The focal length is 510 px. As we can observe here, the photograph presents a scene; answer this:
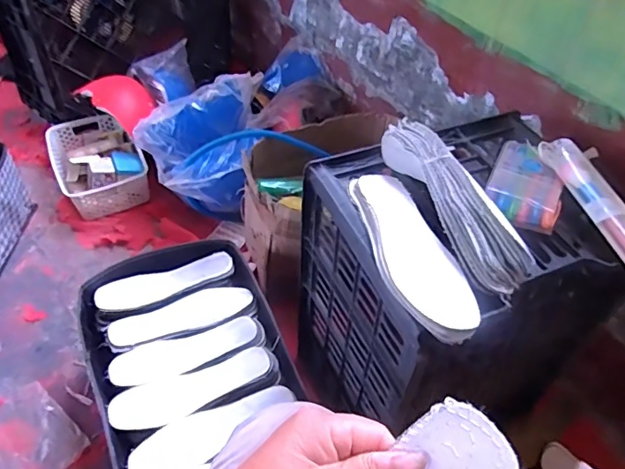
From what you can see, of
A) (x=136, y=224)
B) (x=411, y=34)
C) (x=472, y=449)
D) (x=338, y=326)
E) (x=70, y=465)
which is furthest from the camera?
(x=136, y=224)

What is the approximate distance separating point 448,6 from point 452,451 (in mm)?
815

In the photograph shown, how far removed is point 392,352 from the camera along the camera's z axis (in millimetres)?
571

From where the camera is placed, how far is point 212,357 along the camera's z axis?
2.573 feet

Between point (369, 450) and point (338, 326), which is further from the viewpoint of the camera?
point (338, 326)

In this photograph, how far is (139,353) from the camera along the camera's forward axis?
787 millimetres

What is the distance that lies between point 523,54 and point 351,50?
48.7 cm

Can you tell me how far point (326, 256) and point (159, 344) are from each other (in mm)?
315

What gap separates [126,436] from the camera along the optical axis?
699mm

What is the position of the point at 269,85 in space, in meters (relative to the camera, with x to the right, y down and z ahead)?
(-0.111, -0.383, 1.307)

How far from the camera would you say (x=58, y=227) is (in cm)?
117.9

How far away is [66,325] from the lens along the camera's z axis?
3.255ft

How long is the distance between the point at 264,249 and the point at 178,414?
0.336 metres

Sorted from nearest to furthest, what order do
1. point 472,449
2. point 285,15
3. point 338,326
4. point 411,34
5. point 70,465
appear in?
point 472,449, point 338,326, point 70,465, point 411,34, point 285,15

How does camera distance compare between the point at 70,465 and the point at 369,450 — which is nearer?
the point at 369,450

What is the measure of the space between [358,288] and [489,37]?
507mm

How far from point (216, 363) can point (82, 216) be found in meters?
0.597

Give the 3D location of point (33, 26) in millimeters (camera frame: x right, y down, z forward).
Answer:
(-633, -472, 1161)

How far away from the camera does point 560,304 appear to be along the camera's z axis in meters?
0.606

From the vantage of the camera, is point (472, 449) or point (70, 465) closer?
point (472, 449)

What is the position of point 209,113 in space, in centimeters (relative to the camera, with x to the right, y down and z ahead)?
(-21.2, -24.9, 104.4)

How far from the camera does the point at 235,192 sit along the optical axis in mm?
1102

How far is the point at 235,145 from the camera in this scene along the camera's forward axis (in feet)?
3.514
